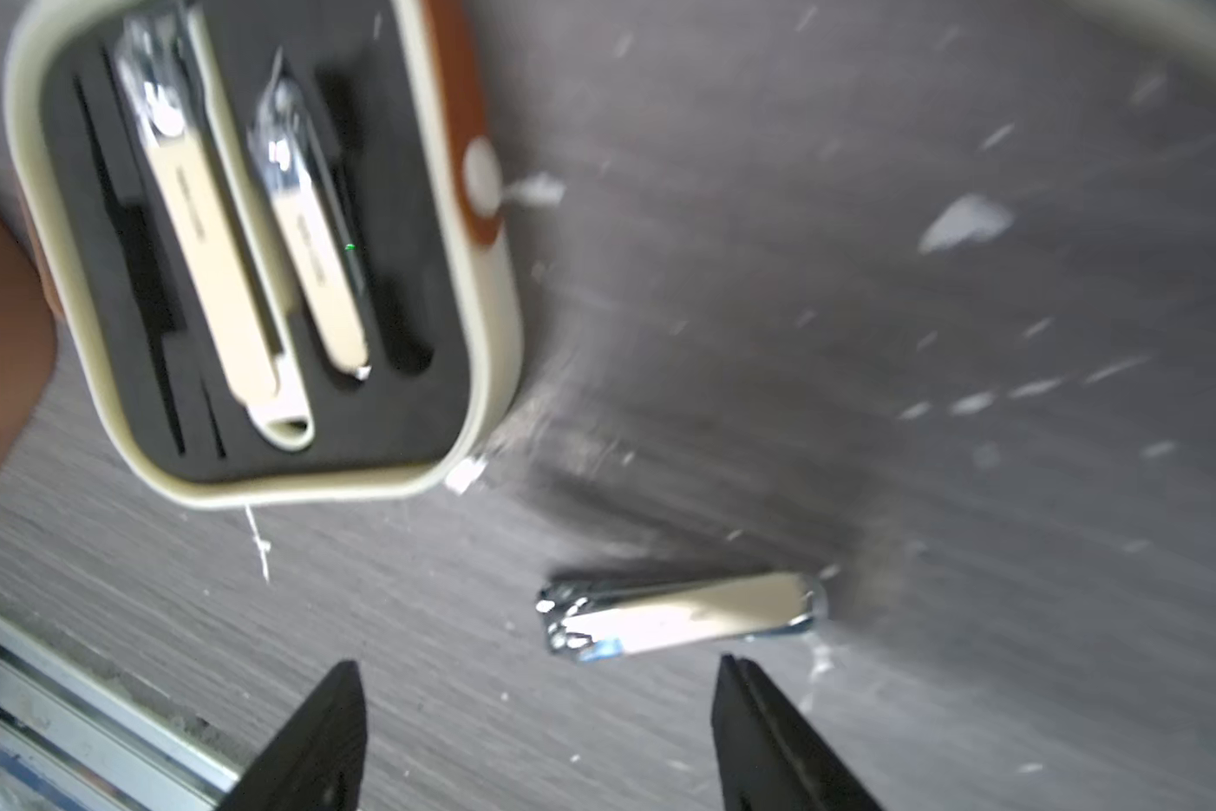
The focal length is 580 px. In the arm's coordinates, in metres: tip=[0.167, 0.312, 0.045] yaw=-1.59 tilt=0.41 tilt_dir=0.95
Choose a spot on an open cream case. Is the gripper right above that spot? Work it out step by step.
Open cream case: pixel (255, 208)
Spot straight below the gripper: (623, 562)
Offset right in the picture ≈ -0.075 m
Offset up in the picture ≈ 0.070 m
Picture right, in the arm's axes = (cos(yaw), sin(yaw)) = (cos(-1.59), sin(-1.59)) = (-0.019, -1.000)
Picture up, in the arm's axes = (-sin(yaw), cos(yaw)) = (1.000, -0.019)
Move = offset right × picture right + offset up × picture up = -0.075 × (-0.019, -1.000) + 0.070 × (1.000, -0.019) = (0.071, 0.074) m
New position = tip + move = (0.167, 0.312) + (0.071, 0.074) = (0.238, 0.386) m
Length of the move = √(0.071² + 0.074²) = 0.103 m
Lined up (within 0.02 m)? 0.103 ≥ 0.02, so no
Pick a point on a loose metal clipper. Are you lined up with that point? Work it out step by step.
Loose metal clipper: pixel (680, 627)
Spot straight below the gripper: (623, 562)
Offset right in the picture ≈ 0.013 m
Offset up in the picture ≈ -0.010 m
Picture right, in the arm's axes = (cos(yaw), sin(yaw)) = (cos(-1.59), sin(-1.59)) = (-0.019, -1.000)
Picture up, in the arm's axes = (-sin(yaw), cos(yaw)) = (1.000, -0.019)
Move = offset right × picture right + offset up × picture up = 0.013 × (-0.019, -1.000) + (-0.010) × (1.000, -0.019) = (-0.010, -0.013) m
New position = tip + move = (0.167, 0.312) + (-0.010, -0.013) = (0.157, 0.299) m
Length of the move = √((-0.010)² + (-0.013)²) = 0.016 m
Lined up (within 0.02 m)? 0.016 < 0.02, so yes
